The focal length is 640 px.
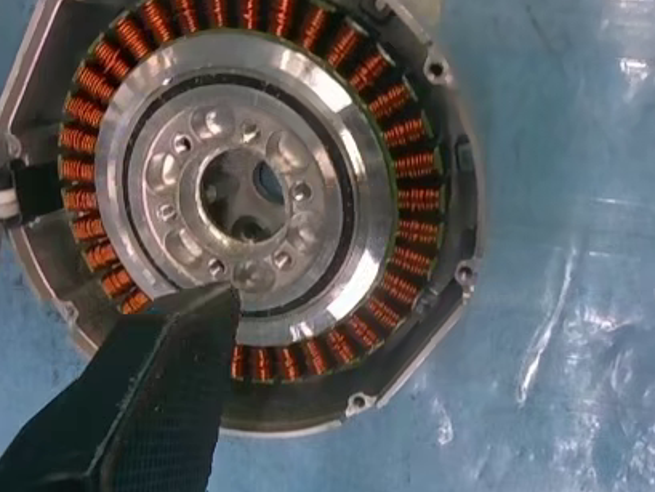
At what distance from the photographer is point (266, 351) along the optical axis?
0.434ft

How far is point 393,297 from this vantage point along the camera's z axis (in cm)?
12.4

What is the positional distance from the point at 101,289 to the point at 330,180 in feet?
0.184

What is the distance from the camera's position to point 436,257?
122 millimetres

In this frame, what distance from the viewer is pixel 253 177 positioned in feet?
0.420

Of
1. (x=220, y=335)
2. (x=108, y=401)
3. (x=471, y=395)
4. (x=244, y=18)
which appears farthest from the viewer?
(x=471, y=395)

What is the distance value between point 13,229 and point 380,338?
75 mm

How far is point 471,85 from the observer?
0.418ft

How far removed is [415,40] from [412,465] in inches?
4.12

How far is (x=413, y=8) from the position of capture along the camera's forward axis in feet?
0.414

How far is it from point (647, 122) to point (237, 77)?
7.8cm

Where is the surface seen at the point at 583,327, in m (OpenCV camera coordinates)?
(0.057, 0.018, 0.136)

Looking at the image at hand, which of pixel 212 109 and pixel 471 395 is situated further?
pixel 471 395

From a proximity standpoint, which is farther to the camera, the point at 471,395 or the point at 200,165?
the point at 471,395

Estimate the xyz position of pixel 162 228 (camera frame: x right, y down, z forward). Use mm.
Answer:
(-32, -3, 128)

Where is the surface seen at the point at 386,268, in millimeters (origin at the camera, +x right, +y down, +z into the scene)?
(12, 5, 123)

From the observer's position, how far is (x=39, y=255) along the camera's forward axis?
0.432 ft

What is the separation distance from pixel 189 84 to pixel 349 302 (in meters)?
0.050

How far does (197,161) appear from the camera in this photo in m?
0.123

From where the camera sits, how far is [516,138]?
0.421 feet

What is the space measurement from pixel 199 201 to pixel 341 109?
0.110 ft

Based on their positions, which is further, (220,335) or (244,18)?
(244,18)

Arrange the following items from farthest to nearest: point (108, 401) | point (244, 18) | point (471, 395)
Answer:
point (471, 395) > point (244, 18) > point (108, 401)
